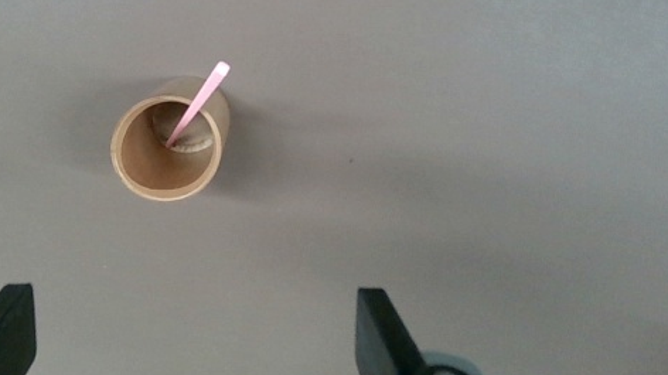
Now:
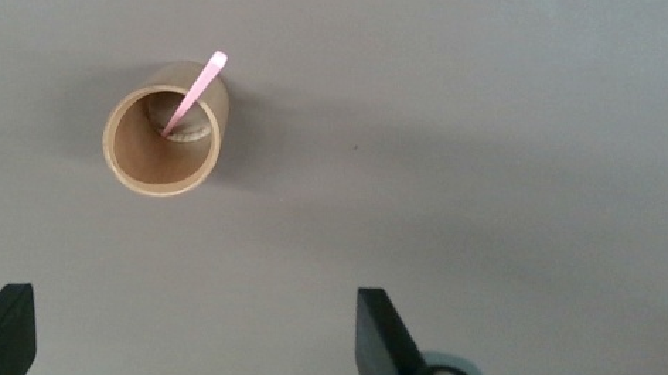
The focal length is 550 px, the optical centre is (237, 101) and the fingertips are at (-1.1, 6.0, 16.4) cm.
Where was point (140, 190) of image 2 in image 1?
[145, 194]
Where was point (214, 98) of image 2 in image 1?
[216, 110]
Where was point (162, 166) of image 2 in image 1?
[165, 173]
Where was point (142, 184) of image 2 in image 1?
[146, 189]
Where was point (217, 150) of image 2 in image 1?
[218, 159]
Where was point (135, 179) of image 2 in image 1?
[139, 184]
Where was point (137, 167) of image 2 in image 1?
[142, 173]
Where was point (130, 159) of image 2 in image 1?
[136, 165]
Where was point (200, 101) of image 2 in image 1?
[203, 111]
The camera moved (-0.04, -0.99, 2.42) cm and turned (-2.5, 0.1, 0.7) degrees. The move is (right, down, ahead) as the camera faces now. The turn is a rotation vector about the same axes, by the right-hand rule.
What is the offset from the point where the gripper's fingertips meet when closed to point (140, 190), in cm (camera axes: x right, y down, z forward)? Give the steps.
In image 1: (145, 194)
Lens distortion: small
With the camera's turn undone = (145, 194) rotated by (2.5, -0.1, -0.7) degrees = (146, 171)
Parallax in y = 171 - 190 = -19 px
Pixels from centre = 171 - 101 = 70 px
Depth = (focal length × move down - pixels from centre × move ahead) / parallax = (550 × (-0.99) - 70 × 2.42) / (-19) = (-544.5 - 169.4) / (-19) = -713.9 / (-19) = 37.6 cm
Right of the camera = (x - centre x) × depth / focal length = (140 - 237) × 37.6 / 550 = -6.6 cm
Down from the camera = (y - centre y) × depth / focal length = (190 - 101) × 37.6 / 550 = 6.1 cm
Offset = (right, down, depth) - fingertips = (-6.6, 6.1, 37.6) - (-1.1, 6.0, 16.4) = (-5.5, 0.1, 21.2) cm
Between the fingers? no
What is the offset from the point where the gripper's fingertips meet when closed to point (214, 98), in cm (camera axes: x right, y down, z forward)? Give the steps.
In image 1: (216, 110)
Lens distortion: small
With the camera's turn undone = (216, 110) rotated by (2.5, -0.1, -0.7) degrees = (215, 86)
Parallax in y = 86 - 98 = -12 px
Pixels from centre = 86 - 101 = -15 px
Depth = (focal length × move down - pixels from centre × move ahead) / parallax = (550 × (-0.99) - (-15) × 2.42) / (-12) = (-544.5 - (-36.3)) / (-12) = -508.2 / (-12) = 42.4 cm
Right of the camera = (x - centre x) × depth / focal length = (214 - 237) × 42.4 / 550 = -1.8 cm
Down from the camera = (y - centre y) × depth / focal length = (98 - 101) × 42.4 / 550 = -0.2 cm
Offset = (right, down, depth) - fingertips = (-1.8, -0.2, 42.4) - (-1.1, 6.0, 16.4) = (-0.7, -6.2, 26.0) cm
Between the fingers? no
